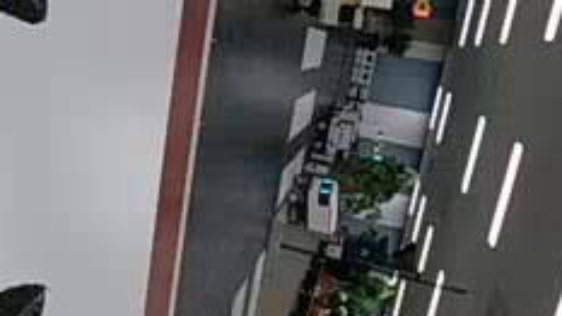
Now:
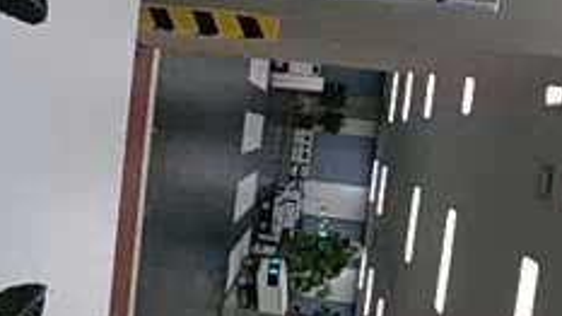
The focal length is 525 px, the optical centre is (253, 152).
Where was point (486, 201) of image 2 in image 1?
[558, 136]
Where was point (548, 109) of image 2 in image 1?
out of view
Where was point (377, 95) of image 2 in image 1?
[449, 15]
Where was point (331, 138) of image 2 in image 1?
[395, 60]
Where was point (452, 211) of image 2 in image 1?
[518, 145]
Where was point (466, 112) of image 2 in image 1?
[549, 38]
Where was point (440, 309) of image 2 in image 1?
[492, 243]
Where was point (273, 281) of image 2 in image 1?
[324, 200]
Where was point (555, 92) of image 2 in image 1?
out of view
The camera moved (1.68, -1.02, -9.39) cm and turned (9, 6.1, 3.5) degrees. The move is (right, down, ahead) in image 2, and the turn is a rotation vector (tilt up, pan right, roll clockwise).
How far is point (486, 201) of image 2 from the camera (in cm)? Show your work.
Same point in image 1: (558, 136)
Lens distortion: small
With the camera's turn undone = (558, 136) rotated by (-9, -6.1, -3.5) degrees = (490, 201)
Shift in x = 490 − 486 = 4 px, too small to triangulate
Depth ≈ 534.0 cm
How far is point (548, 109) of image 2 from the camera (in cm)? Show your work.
Same point in image 1: out of view, so can't triangulate
Depth ≈ 404.1 cm
